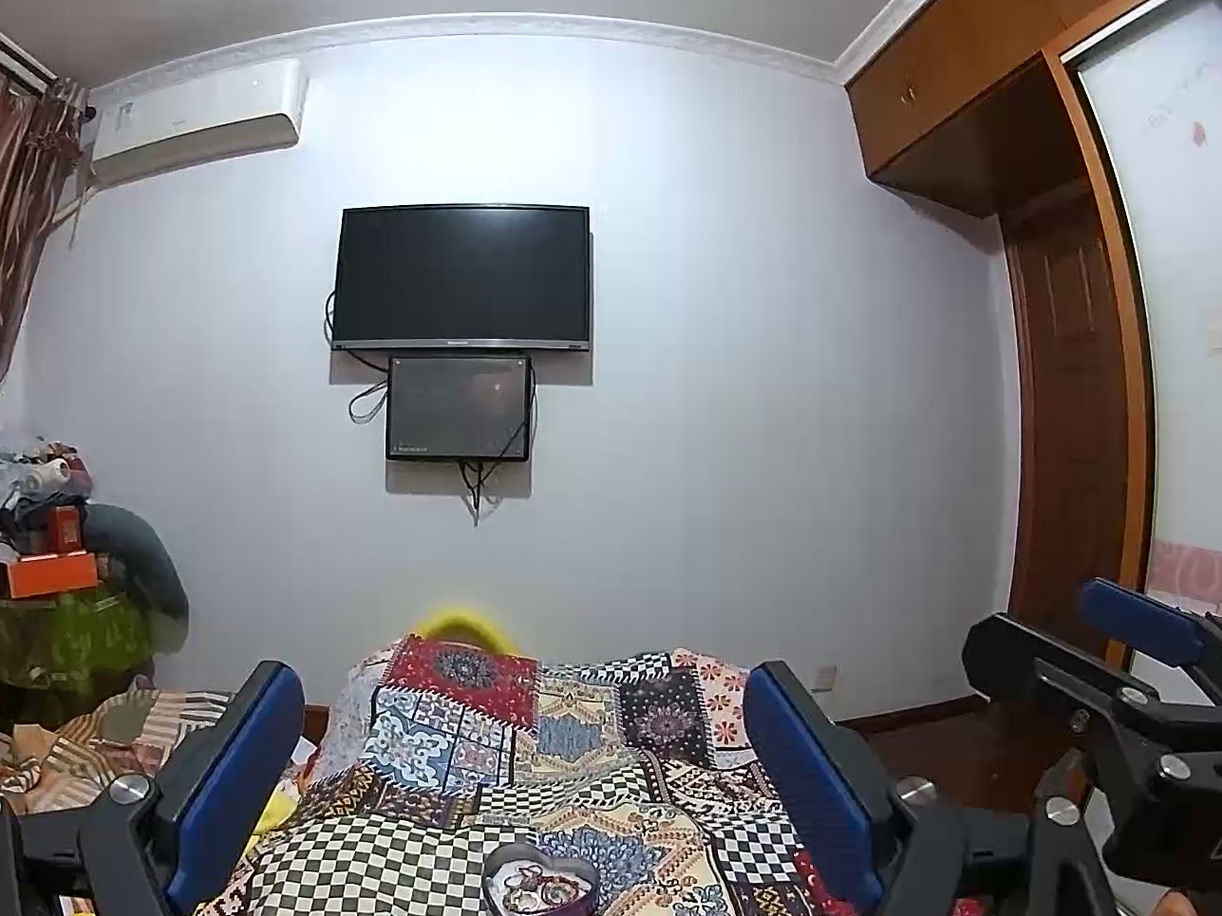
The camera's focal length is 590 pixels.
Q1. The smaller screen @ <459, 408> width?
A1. ~38.7cm

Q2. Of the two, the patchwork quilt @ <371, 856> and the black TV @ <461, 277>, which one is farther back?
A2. the black TV

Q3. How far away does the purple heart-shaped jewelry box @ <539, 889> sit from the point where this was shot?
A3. ~41.7cm

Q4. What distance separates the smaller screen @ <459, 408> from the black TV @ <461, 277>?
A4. ~37.2cm

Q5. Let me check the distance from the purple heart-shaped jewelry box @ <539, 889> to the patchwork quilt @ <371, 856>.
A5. ~15.4cm

